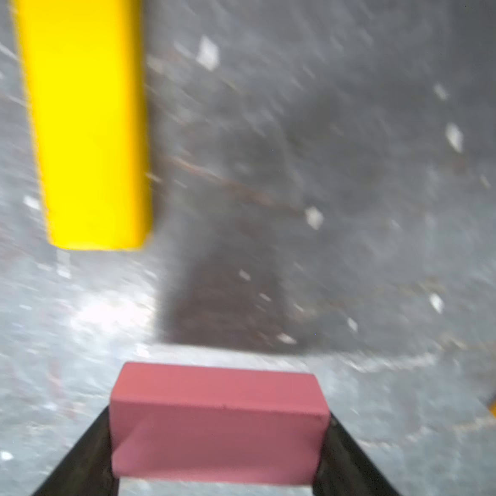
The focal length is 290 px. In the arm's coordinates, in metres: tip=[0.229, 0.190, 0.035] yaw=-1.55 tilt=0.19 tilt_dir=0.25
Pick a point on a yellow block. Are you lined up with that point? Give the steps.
Yellow block: pixel (78, 37)
Where the gripper would land: (227, 364)
Offset right in the picture: about -0.041 m
Offset up in the picture: about 0.106 m
Picture right, in the arm's axes = (cos(yaw), sin(yaw)) = (cos(-1.55), sin(-1.55)) = (0.021, -1.000)
Picture up, in the arm's axes = (-sin(yaw), cos(yaw)) = (1.000, 0.021)
Move = offset right * picture right + offset up * picture up = -0.041 * (0.021, -1.000) + 0.106 * (1.000, 0.021) = (0.105, 0.043) m
Target = tip + move = (0.229, 0.190) + (0.105, 0.043) = (0.334, 0.233) m
Length of the move = sqrt(0.105^2 + 0.043^2) = 0.113 m
Lined up (within 0.02 m)? 0.113 >= 0.02, so no
